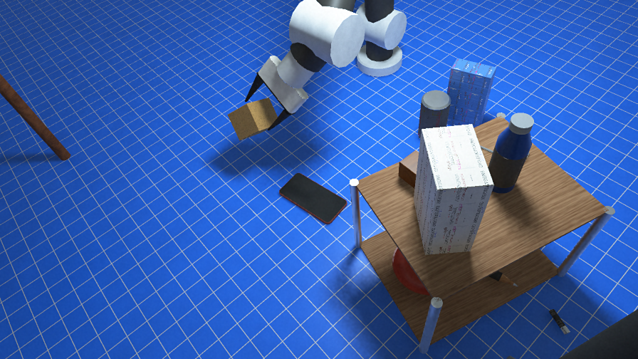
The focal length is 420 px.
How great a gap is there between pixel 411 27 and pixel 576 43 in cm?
47.8

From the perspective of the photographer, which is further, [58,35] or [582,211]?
[58,35]

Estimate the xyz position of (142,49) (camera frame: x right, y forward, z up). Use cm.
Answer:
(-60.6, 145.1, 44.7)

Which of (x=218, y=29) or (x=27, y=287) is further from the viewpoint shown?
(x=218, y=29)

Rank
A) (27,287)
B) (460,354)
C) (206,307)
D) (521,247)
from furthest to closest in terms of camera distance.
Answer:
(27,287) > (206,307) > (460,354) > (521,247)

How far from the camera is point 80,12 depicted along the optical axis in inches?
65.39

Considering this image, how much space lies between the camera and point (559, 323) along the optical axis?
75.0 cm

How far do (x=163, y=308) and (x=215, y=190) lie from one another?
0.981 ft

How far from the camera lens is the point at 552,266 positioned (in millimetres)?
818

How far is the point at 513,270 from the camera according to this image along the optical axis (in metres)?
0.822

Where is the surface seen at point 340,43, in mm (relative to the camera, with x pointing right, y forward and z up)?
(40, 781, 251)

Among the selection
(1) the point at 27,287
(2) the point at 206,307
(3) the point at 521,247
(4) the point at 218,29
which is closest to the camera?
(3) the point at 521,247

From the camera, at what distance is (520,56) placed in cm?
121.2

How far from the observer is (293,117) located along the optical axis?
1.161m

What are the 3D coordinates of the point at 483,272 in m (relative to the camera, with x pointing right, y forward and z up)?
(0.235, 0.603, -0.133)

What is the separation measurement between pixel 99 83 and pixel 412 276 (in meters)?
1.149

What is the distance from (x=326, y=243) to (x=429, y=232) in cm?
36.3

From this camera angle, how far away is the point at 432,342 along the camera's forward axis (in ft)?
2.483

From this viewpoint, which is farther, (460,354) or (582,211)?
(460,354)

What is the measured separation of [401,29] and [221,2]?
778mm

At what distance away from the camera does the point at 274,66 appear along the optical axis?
2.921 ft

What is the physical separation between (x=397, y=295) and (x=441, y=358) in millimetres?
132

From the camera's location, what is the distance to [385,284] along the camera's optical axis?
833 millimetres
